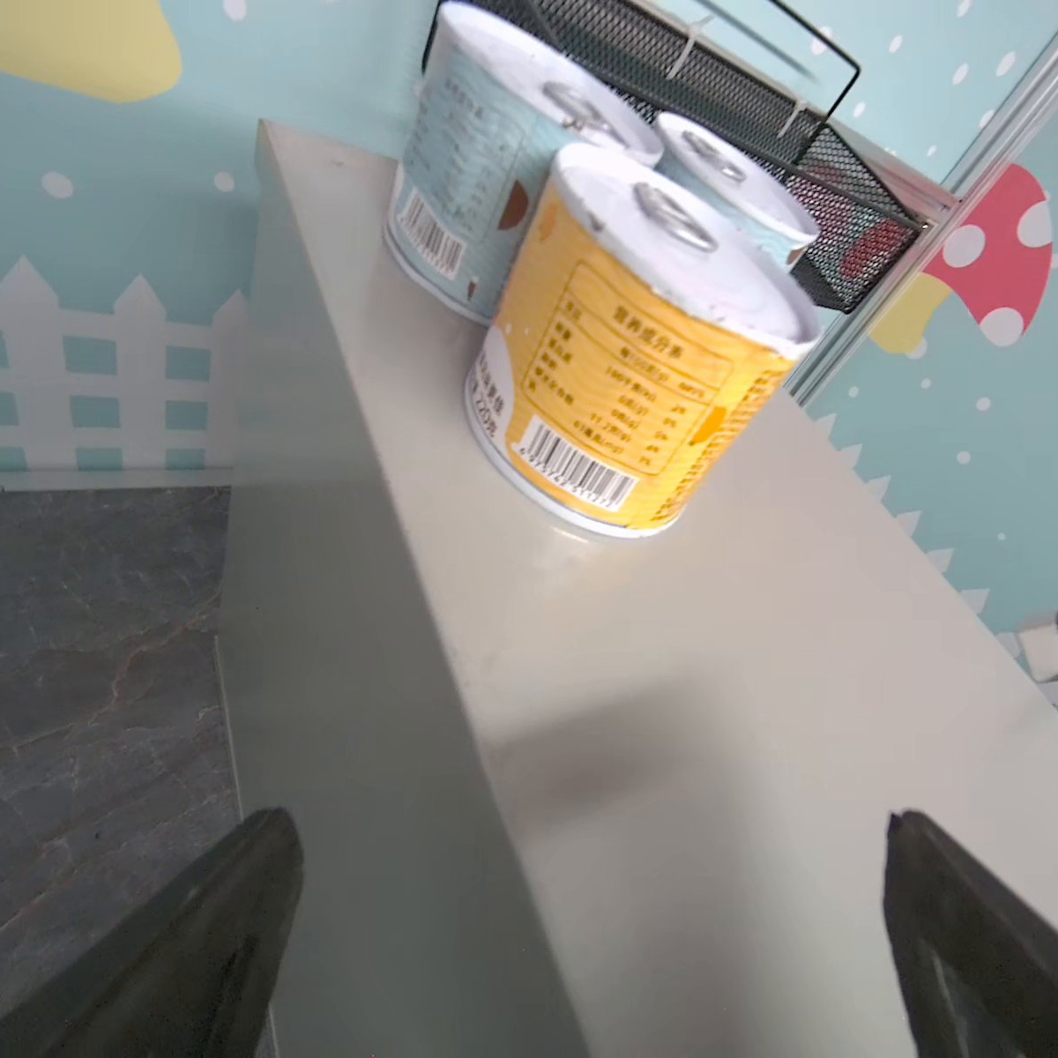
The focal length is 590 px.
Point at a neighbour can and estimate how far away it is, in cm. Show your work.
Pixel: (705, 163)
Opposite edges: (656, 126), (809, 244)
Apparent span = sqrt((809 - 656)^2 + (244 - 126)^2) = 193 px
True span ≈ 6.8 cm
Distance = focal length * true span / apparent span = 590 * 6.8 / 193 = 20.8 cm
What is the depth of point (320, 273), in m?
0.17
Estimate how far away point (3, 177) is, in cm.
34.6
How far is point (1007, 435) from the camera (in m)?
0.71
